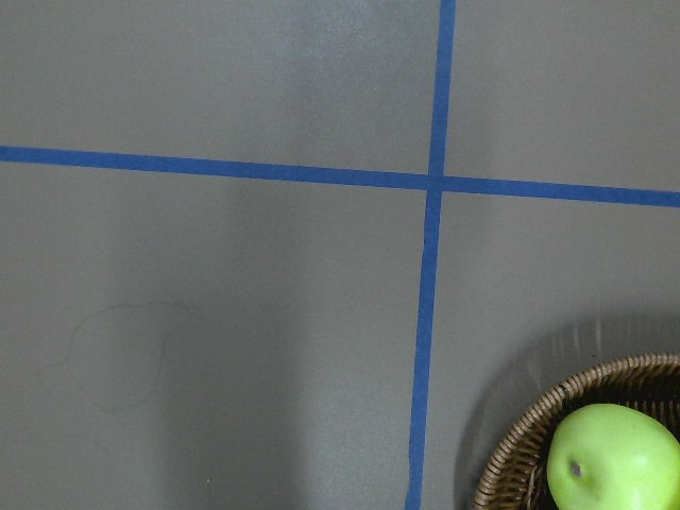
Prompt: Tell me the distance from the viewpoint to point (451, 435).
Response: Roughly 321 mm

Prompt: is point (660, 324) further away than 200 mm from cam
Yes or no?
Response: Yes

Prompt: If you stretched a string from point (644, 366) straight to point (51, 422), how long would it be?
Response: Roughly 370 mm

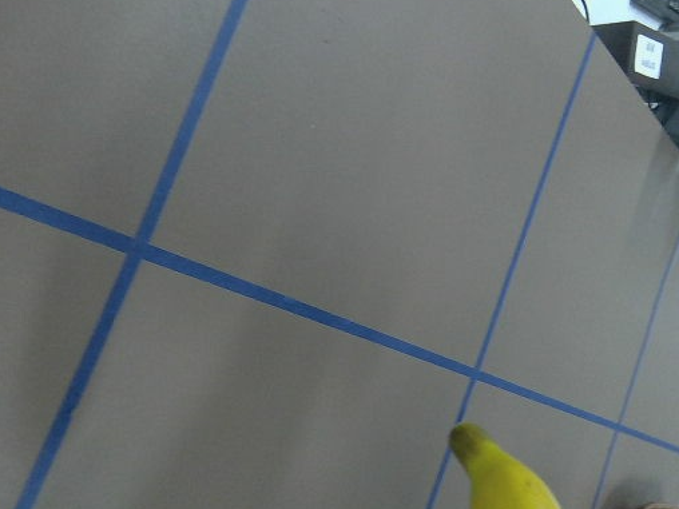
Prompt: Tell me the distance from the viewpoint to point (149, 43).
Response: Roughly 360 mm

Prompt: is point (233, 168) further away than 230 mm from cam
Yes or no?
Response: Yes

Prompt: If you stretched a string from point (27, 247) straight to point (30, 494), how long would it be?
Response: Roughly 144 mm

